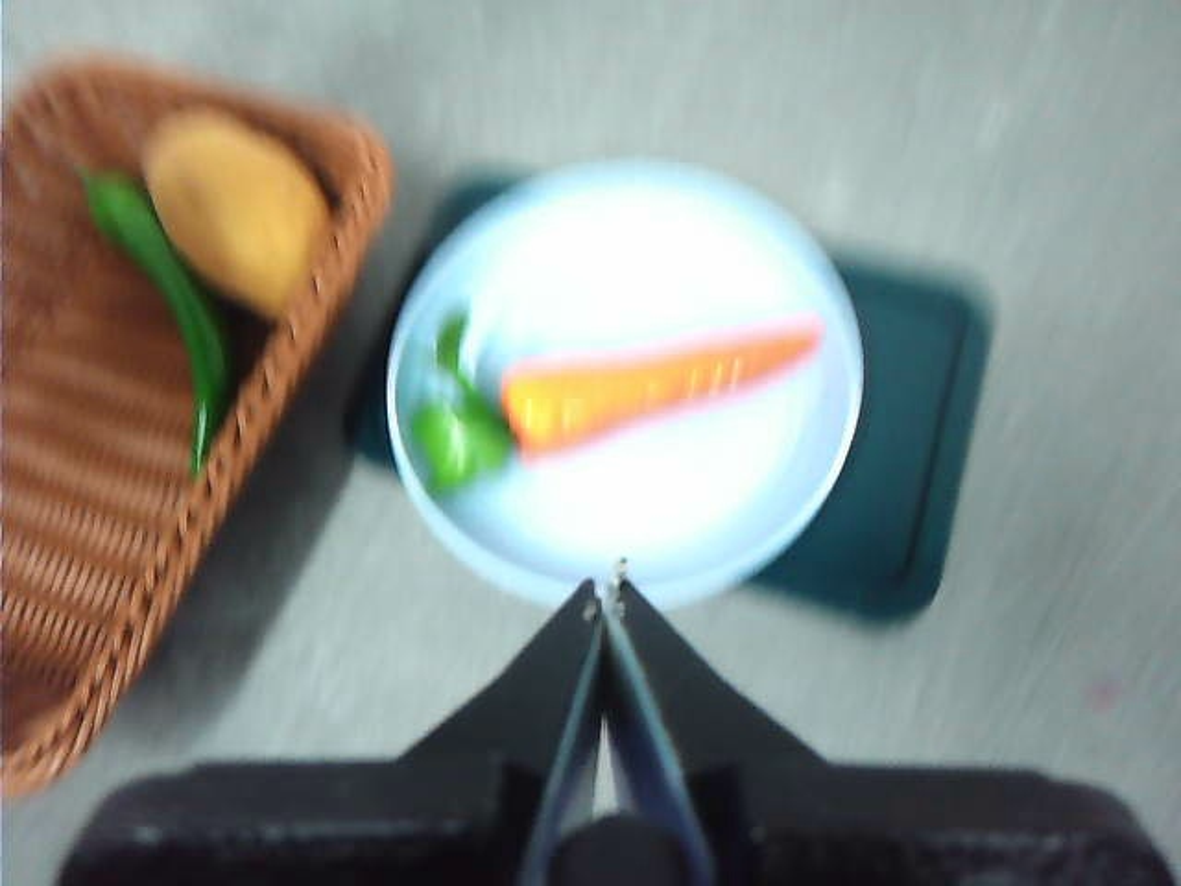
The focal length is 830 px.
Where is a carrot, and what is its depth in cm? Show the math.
Pixel: (560, 405)
Edge pixels: (507, 414), (820, 336)
Apparent size = sqrt((820 - 507)^2 + (414 - 336)^2) = 323 px
True size: about 13.8 cm
Depth = focal length * true size / apparent size = 830 * 13.8 / 323 = 35.5 cm
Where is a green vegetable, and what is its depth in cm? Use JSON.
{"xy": [120, 211], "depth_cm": 38.5}
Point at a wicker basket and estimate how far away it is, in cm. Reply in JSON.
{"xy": [107, 517], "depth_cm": 36.7}
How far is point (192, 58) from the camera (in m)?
0.478
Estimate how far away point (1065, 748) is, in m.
0.314
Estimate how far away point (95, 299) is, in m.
0.411
